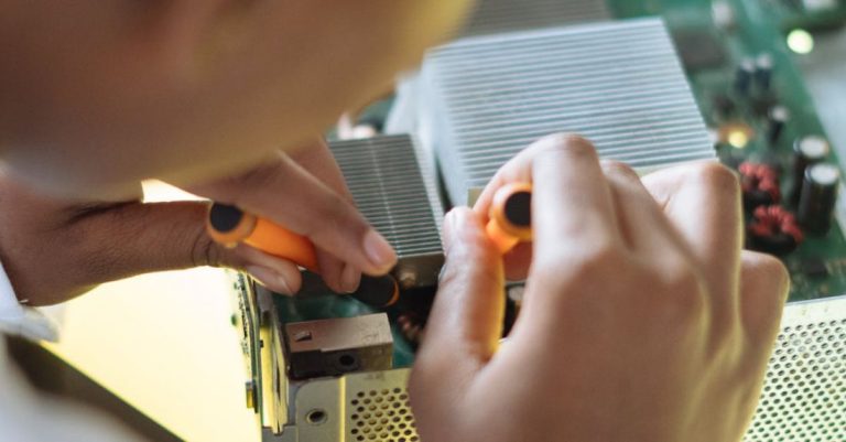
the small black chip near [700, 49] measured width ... 20 millimeters
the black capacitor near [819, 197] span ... 21 millimeters
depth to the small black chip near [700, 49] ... 587 millimeters
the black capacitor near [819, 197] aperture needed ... 11 millimeters
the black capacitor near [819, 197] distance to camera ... 514 millimeters
